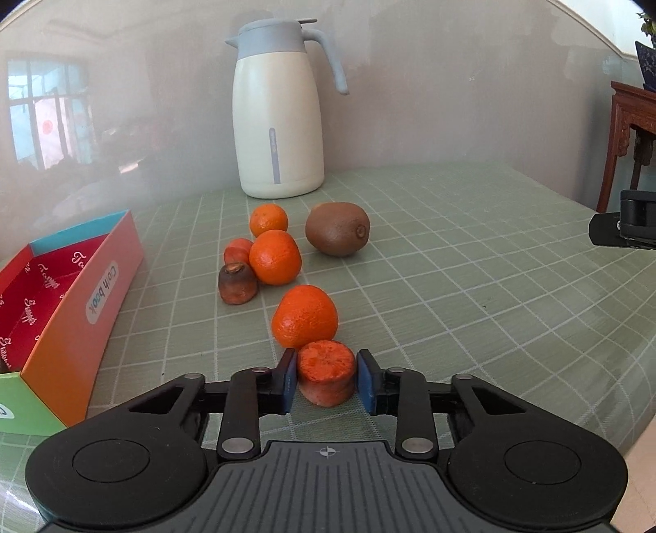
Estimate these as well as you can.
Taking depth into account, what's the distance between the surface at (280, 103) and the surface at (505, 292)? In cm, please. 33.3
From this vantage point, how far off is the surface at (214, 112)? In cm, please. 41.8
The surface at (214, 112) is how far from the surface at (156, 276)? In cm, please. 31.5
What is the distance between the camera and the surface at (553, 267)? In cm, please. 23.4
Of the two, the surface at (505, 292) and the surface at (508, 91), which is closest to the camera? surface at (505, 292)
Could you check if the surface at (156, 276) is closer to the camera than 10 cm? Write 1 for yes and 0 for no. 0
